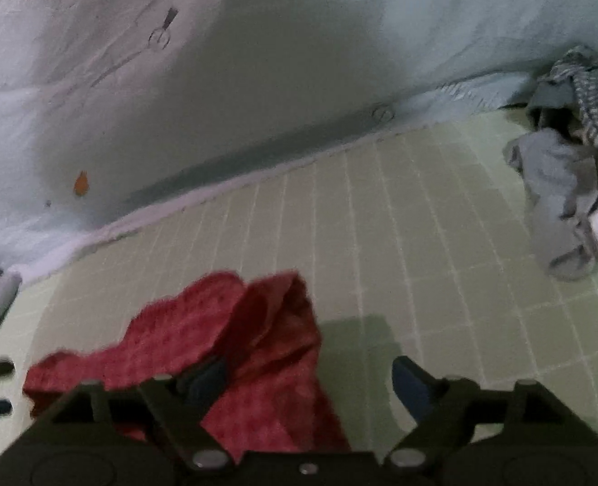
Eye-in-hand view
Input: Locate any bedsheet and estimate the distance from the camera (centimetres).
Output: <418, 244>, 26.7 cm
